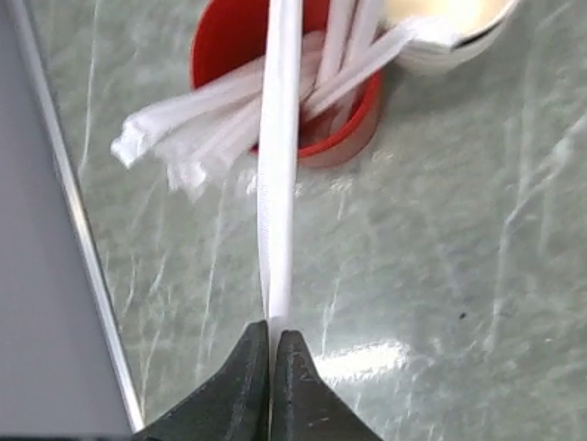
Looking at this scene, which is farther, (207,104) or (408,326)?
(408,326)

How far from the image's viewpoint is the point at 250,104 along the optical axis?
1.116 feet

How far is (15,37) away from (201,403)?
52.2 cm

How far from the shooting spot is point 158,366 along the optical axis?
0.506 metres

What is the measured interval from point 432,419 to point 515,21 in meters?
0.321

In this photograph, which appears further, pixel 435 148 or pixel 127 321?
pixel 127 321

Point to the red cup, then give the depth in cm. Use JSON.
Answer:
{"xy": [219, 46], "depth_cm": 35.0}

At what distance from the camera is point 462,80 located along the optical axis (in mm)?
454

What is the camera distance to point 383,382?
18.67 inches

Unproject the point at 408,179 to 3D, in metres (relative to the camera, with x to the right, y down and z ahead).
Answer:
(0.092, -0.032, 0.464)

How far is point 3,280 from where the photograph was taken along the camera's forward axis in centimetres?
42.7

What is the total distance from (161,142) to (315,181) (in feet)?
0.633

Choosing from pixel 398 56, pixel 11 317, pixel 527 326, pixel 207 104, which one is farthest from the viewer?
pixel 527 326

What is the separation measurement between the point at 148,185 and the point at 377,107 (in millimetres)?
211

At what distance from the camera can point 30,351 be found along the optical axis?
0.433 metres

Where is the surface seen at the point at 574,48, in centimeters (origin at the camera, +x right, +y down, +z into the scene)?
(21.1, -12.9, 44.1)

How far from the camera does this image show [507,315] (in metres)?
0.456

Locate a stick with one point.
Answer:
[280,135]

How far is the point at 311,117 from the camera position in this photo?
0.363 meters
